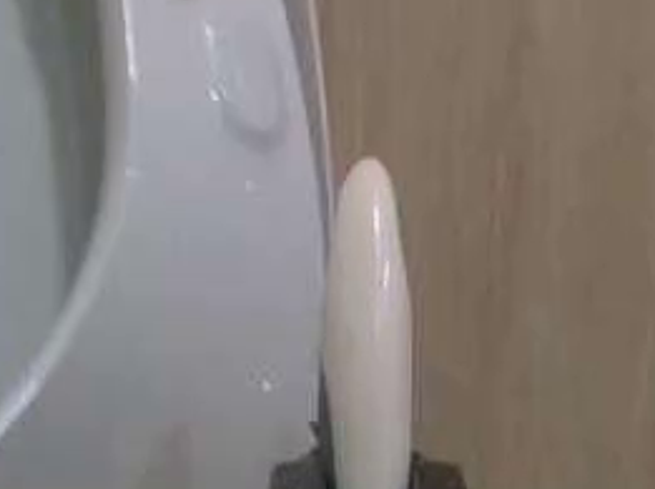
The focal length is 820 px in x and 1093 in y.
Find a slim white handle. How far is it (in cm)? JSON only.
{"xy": [367, 289], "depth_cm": 16.8}
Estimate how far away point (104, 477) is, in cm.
23.5
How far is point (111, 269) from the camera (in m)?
0.242
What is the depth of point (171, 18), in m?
0.288
